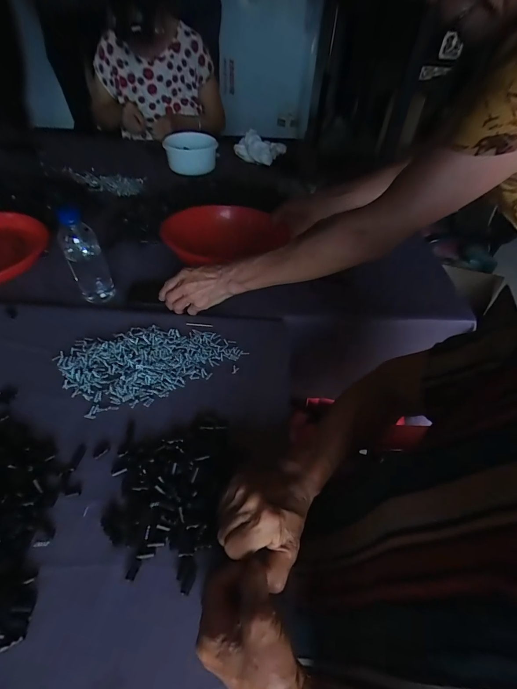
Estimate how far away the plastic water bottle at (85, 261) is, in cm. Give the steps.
Edges: (62, 207), (105, 302)
Physical span: about 18.2 cm
Span in the image = sqrt((105 - 62)^2 + (302 - 207)^2) = 104 px
Focal length: about 330 px
Distance = focal length * physical span / span in the image = 330 * 18.2 / 104 = 57.8 cm
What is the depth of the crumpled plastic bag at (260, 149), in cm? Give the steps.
Edges: (243, 136), (282, 154)
Physical span: about 14.4 cm
Span in the image = sqrt((282 - 243)^2 + (154 - 136)^2) = 43 px
Distance = focal length * physical span / span in the image = 330 * 14.4 / 43 = 110.5 cm
